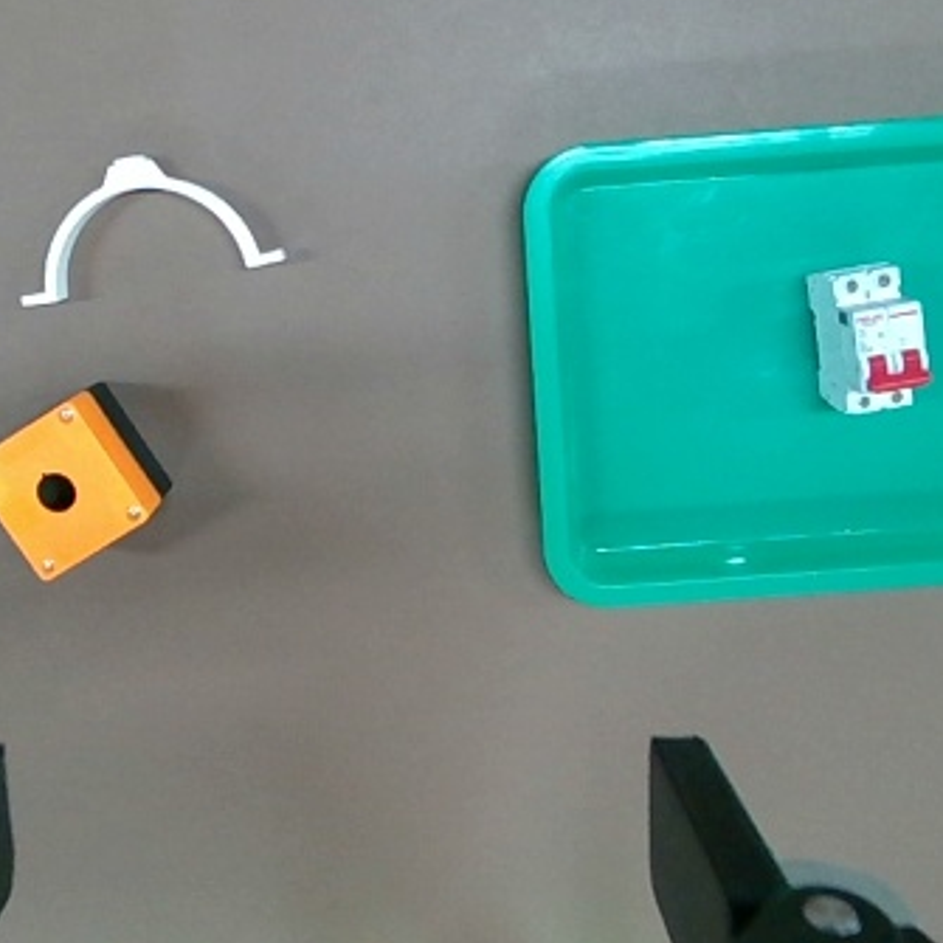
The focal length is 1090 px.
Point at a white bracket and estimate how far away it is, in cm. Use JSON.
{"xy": [133, 175], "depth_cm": 61.4}
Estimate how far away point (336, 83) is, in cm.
61.3
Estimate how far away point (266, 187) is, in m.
0.624
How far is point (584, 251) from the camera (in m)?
0.626
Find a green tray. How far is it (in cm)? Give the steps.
Pixel: (705, 474)
Edges: (825, 127), (857, 585)
Span in the image = √((857 − 825)² + (585 − 127)²) = 459 px
Real span ≈ 26.1 cm
Depth = focal length × real span / span in the image = 1090 × 26.1 / 459 = 62.0 cm
